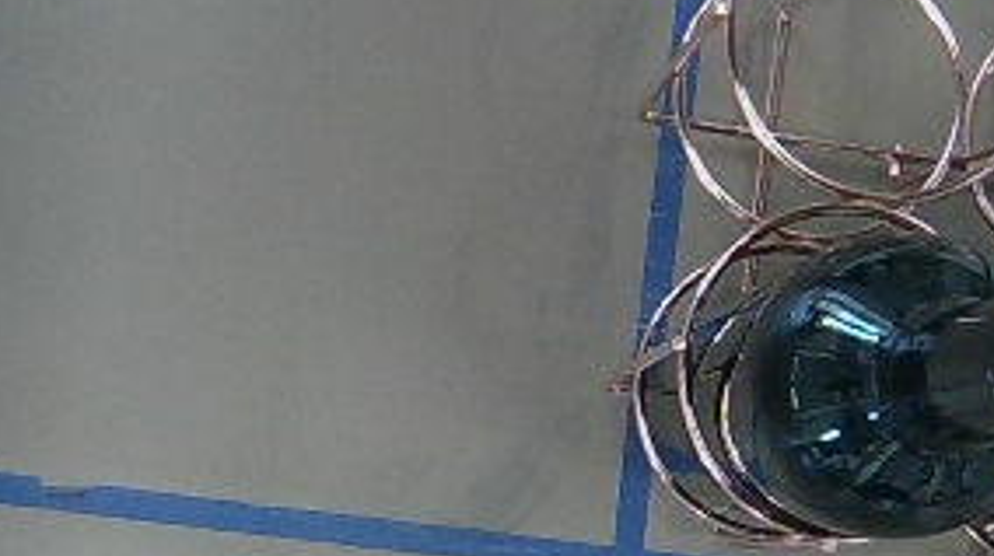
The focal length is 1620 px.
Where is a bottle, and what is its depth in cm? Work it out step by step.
Pixel: (897, 379)
Edge pixels: (914, 531), (978, 255)
Span in pixels = sqrt((978 - 914)^2 + (531 - 255)^2) = 283 px
True span: about 6.4 cm
Distance = focal length * true span / span in pixels = 1620 * 6.4 / 283 = 36.6 cm
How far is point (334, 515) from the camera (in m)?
0.519
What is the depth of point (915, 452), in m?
0.358
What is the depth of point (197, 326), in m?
0.517
